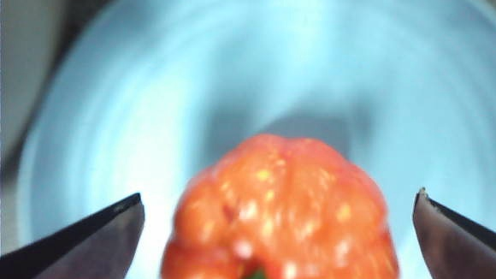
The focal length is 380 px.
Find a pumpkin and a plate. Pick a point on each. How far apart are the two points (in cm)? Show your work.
Pumpkin: pixel (287, 241), depth: about 11.1 cm
Plate: pixel (274, 36), depth: about 16.0 cm
Offset across the image: about 7.1 cm
Depth offset = 16.0 - 11.1 = 4.9 cm
Total distance = sqrt(offset across the image^2 + depth offset^2) = sqrt(7.1^2 + 4.9^2) = 8.6 cm
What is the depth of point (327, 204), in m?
0.109
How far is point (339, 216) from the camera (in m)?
0.109
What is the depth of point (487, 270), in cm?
9.0
